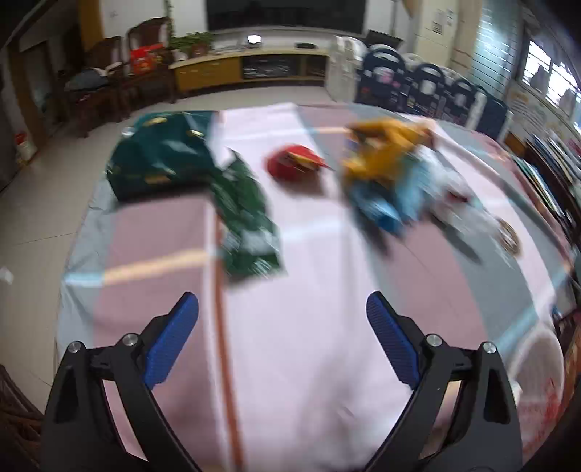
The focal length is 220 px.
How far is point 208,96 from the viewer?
1721mm

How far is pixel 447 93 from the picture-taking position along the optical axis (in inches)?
41.52

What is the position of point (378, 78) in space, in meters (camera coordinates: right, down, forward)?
(0.620, -0.987, 1.072)

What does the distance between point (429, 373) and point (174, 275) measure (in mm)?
204

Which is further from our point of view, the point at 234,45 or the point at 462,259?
the point at 234,45

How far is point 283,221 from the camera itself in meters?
0.229

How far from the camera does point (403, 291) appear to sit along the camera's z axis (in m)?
0.181

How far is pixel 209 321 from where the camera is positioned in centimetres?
16.6

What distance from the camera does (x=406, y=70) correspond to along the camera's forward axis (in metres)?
0.989

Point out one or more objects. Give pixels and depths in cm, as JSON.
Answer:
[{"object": "green wrapper", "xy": [247, 217], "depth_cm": 19.9}, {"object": "blurred yellow bag", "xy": [384, 149], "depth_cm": 17.7}, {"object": "dark green bag", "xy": [159, 159], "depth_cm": 22.3}, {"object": "red wrapper", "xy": [294, 161], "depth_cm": 23.3}]

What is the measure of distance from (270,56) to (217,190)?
2069 mm

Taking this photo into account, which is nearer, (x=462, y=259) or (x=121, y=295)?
(x=121, y=295)

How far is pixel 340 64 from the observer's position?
4.203ft

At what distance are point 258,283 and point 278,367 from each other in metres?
0.074

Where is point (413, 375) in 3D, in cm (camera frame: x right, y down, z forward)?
(4.7, 5.0, 5.6)

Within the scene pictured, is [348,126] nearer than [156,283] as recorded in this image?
No

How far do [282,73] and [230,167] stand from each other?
81.86 inches

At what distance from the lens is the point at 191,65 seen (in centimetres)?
146.6
